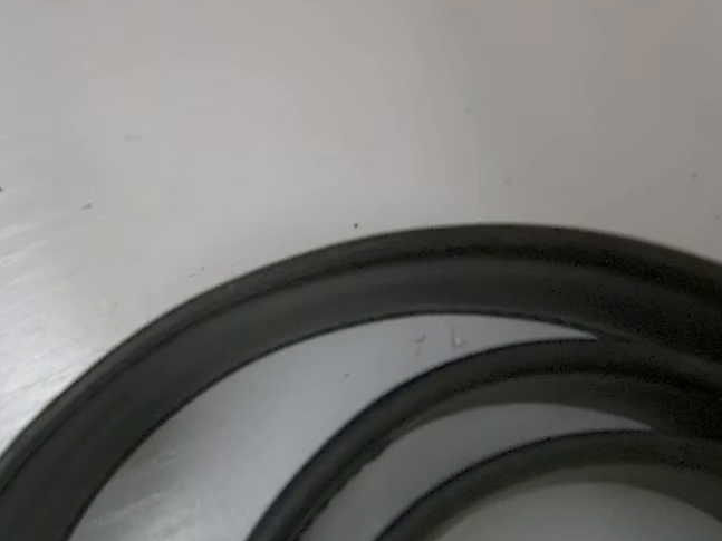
[INFO] the point at (108, 403) vs the point at (658, 8) nearer: point at (108, 403)
[INFO] the point at (538, 456) vs the point at (82, 57) nearer: point at (538, 456)
[INFO] direct distance the point at (108, 403)–the point at (404, 266) (centimeters): 5.2
[INFO] depth reading for the point at (699, 473) (centimeters): 11.2
[INFO] depth reading for the point at (404, 266) (centimeters): 12.0
[INFO] estimated depth of the point at (236, 470) (centimeters): 12.2
[INFO] Euclidean the point at (236, 470)–the point at (658, 8) (centimeters): 11.4
